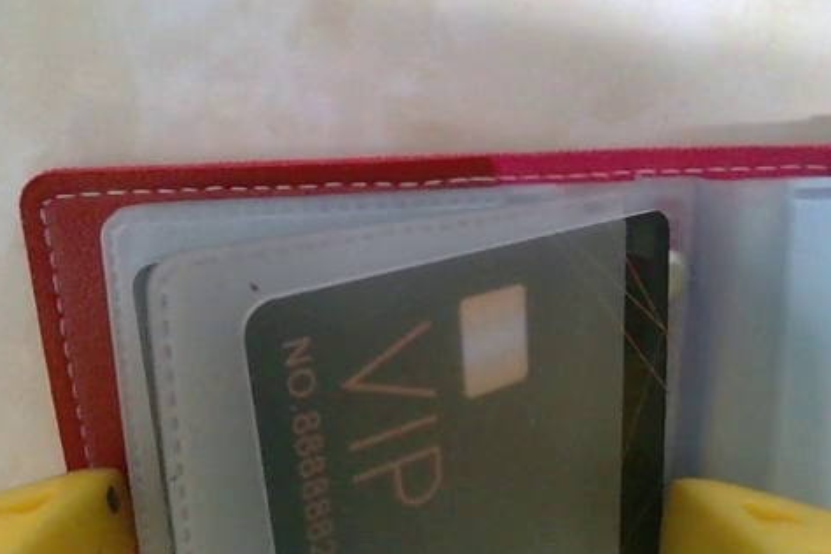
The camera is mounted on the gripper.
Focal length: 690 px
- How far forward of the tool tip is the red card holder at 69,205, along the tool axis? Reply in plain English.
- The fingertips would draw level with the red card holder after a forward move of 0.010 metres.
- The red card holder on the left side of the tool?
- Yes.
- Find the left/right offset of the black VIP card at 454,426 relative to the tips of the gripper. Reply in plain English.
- Lining my fingers up with the black VIP card at 454,426 takes a sideways move of 0.007 metres to the right.
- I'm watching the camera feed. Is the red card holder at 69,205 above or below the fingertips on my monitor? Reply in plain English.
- The red card holder at 69,205 appears above the fingertips in the shot.
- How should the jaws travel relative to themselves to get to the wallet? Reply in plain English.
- Expressed in the hand's own frame, the displacement to the wallet is 0.000 metres to the right, 0.023 metres up and 0.006 metres back.
